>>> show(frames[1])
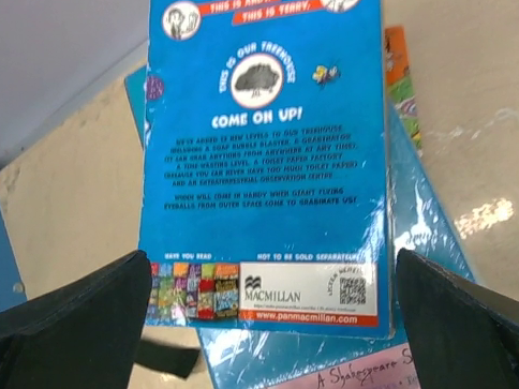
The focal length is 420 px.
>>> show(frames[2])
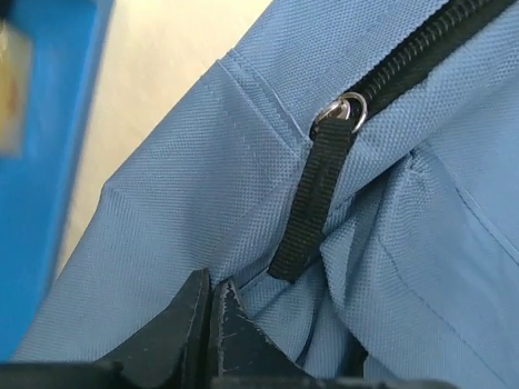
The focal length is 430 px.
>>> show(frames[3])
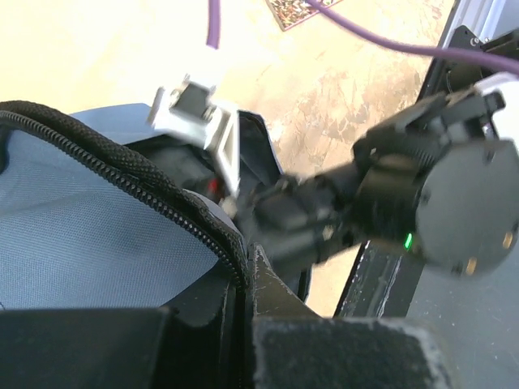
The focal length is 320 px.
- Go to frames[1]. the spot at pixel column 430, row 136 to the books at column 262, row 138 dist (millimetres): 151
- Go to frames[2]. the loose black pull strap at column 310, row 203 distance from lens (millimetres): 119
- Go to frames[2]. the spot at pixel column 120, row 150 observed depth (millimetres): 253
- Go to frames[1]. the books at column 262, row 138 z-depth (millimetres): 217
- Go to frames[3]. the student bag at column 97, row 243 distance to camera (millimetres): 144
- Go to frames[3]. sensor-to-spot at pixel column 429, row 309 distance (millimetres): 485
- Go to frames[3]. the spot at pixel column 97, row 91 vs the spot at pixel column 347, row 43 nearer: spot at pixel column 97, row 91
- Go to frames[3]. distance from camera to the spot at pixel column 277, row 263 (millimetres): 182
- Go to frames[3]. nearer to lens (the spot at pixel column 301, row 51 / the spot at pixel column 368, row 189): spot at pixel column 368, row 189
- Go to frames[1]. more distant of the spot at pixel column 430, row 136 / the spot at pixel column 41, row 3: spot at pixel column 41, row 3
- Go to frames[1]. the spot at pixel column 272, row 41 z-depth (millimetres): 224
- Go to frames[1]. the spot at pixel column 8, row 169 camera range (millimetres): 479
